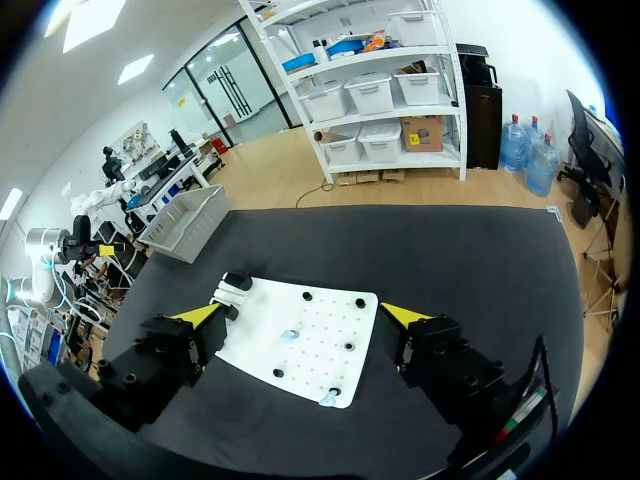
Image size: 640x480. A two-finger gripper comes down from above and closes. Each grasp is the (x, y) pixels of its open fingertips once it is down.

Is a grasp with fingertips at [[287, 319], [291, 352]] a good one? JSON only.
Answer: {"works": true}

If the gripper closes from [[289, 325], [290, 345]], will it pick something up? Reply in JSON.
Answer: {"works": true}

